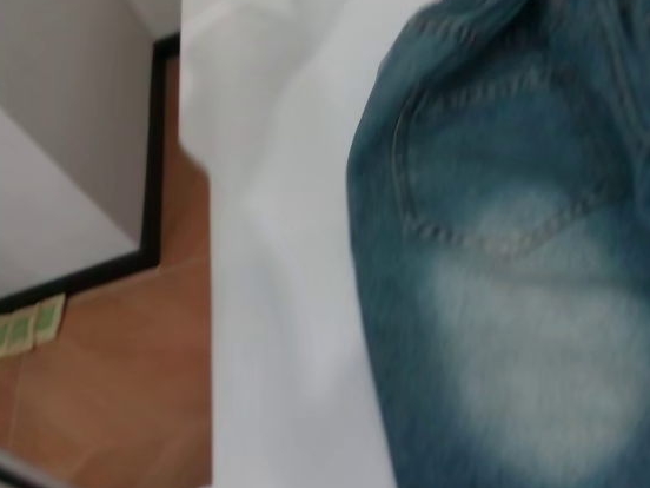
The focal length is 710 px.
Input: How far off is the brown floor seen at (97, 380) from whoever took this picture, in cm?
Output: 141.7 centimetres
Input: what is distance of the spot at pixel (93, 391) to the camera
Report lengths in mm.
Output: 1402 millimetres
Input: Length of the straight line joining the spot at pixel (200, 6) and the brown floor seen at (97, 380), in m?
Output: 0.977 metres
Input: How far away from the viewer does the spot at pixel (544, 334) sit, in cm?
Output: 33.9 centimetres
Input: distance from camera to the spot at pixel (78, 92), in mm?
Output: 1450 millimetres
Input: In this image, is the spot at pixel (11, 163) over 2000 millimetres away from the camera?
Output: No
